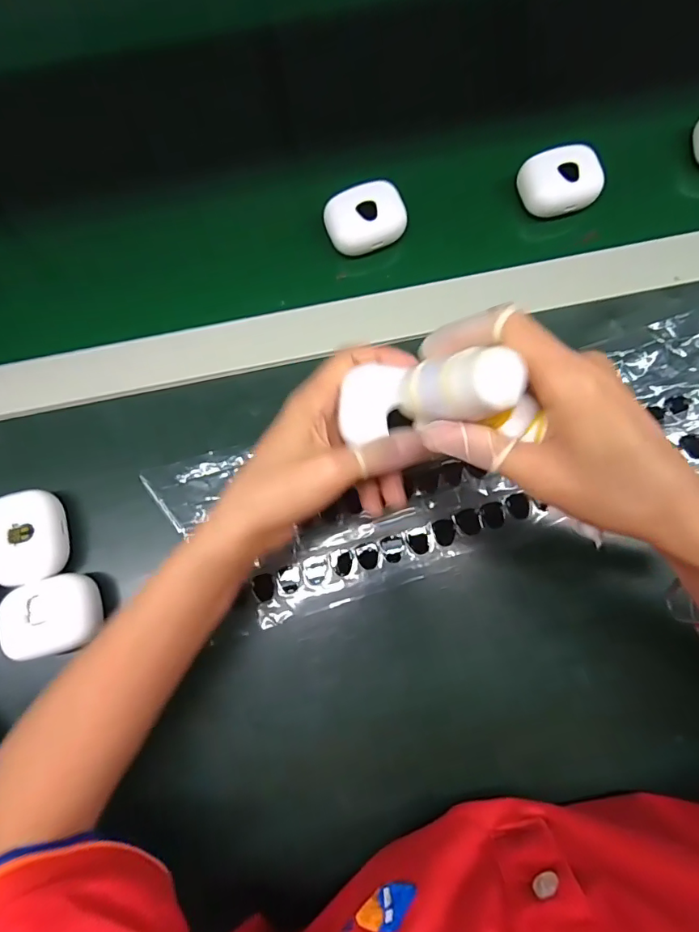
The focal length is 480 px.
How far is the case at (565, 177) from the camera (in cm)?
36.6
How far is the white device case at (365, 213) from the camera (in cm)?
36.4
